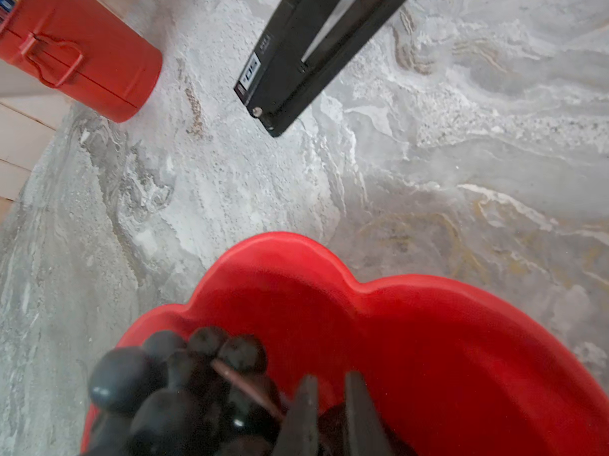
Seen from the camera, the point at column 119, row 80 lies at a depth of 33.6 centimetres.
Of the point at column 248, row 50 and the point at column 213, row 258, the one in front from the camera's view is the point at column 213, row 258.
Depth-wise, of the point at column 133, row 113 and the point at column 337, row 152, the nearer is the point at column 337, row 152.
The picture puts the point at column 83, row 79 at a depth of 32.1 centimetres.
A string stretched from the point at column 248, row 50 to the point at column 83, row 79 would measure 16.3 centimetres.
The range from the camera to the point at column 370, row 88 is 19.8 centimetres.
